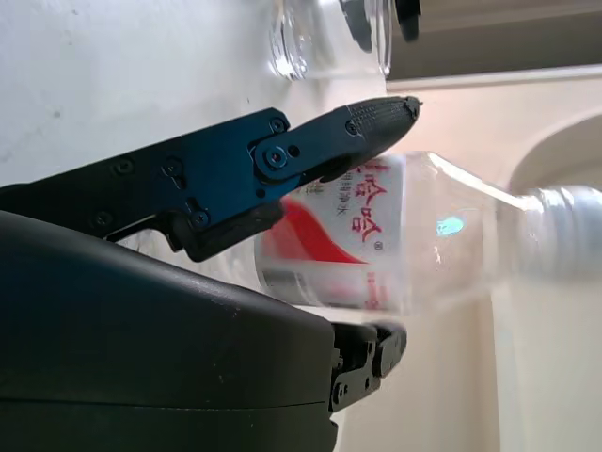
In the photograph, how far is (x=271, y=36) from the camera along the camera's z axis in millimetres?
266

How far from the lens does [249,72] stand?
24.4 cm

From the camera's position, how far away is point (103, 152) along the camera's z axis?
14.4cm

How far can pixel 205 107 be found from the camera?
20.3cm

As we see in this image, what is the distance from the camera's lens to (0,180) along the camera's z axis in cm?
11.0

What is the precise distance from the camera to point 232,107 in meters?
0.228

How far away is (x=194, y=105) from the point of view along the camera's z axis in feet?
0.637

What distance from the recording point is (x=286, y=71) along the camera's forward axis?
0.922 feet

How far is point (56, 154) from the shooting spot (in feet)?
0.414
